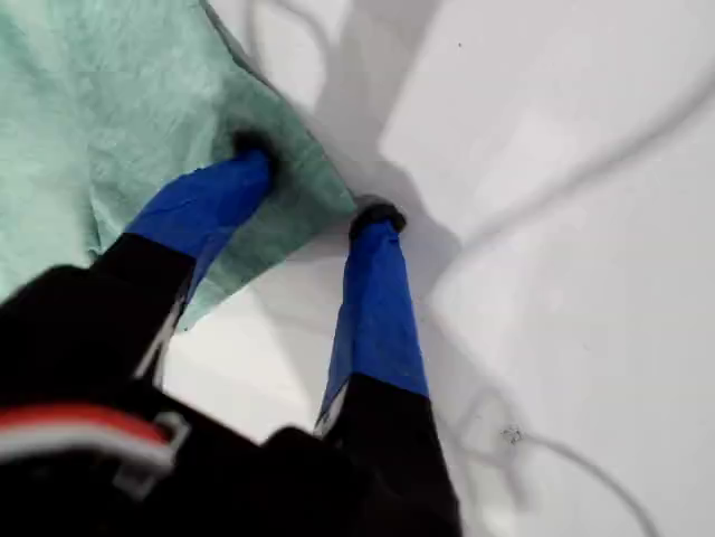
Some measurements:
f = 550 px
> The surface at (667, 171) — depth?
In this image, the depth of the surface at (667, 171) is roughly 15.4 cm.
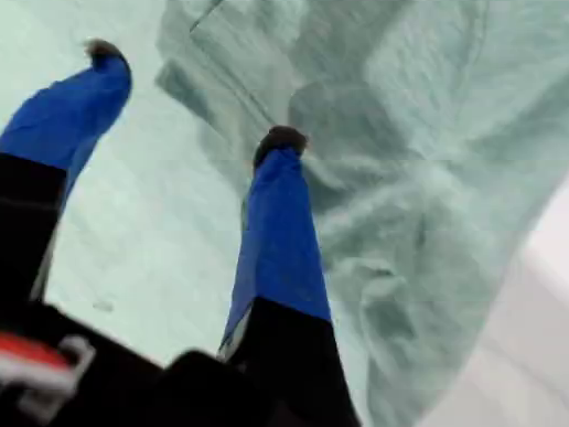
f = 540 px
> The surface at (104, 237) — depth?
In this image, the depth of the surface at (104, 237) is roughly 29.5 cm.
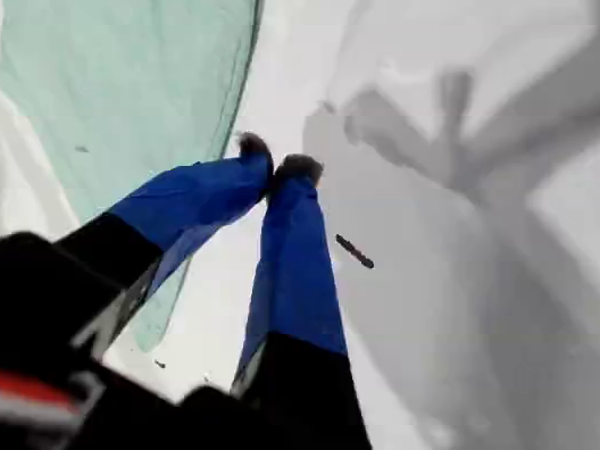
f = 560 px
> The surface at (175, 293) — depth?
In this image, the depth of the surface at (175, 293) is roughly 27.8 cm.
